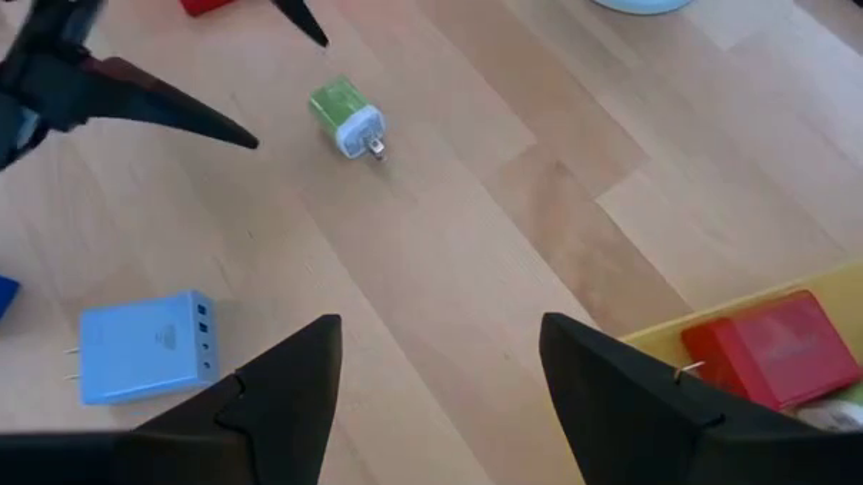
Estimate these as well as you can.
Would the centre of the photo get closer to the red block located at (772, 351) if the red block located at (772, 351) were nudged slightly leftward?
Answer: Yes
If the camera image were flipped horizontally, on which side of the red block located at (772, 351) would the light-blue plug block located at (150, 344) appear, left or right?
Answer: Right
